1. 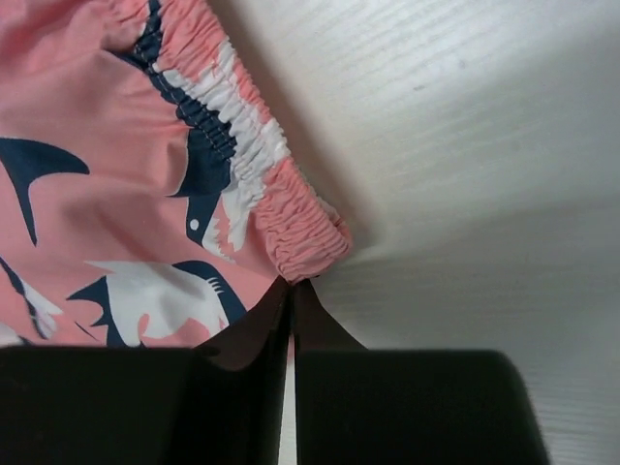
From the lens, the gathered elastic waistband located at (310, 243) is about 11.8 centimetres away.
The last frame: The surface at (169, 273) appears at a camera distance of 15.1 centimetres.
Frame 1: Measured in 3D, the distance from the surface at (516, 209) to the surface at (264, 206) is 7.1 centimetres.
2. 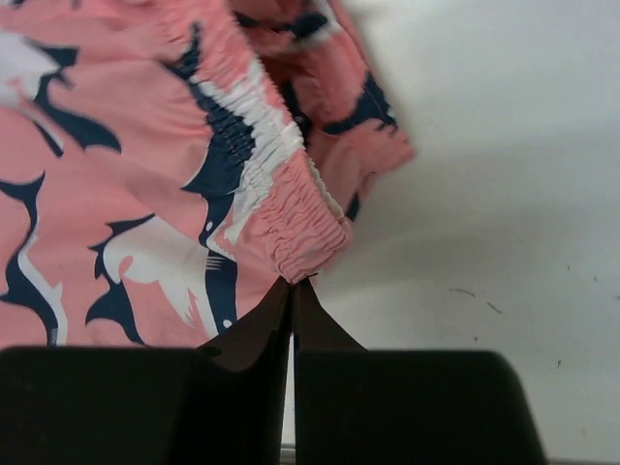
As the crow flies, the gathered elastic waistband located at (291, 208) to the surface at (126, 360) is 10.6 centimetres.
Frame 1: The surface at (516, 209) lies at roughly 9.7 centimetres from the camera.
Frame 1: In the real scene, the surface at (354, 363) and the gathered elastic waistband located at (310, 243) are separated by 8.6 centimetres, point to point.
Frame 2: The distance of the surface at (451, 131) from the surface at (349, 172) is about 5.9 centimetres.
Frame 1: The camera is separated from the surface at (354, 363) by 3.2 centimetres.
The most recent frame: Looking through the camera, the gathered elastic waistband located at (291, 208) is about 13.6 centimetres away.
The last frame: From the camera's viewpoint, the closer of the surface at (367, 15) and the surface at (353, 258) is the surface at (367, 15).
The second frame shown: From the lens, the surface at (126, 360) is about 3.2 centimetres away.
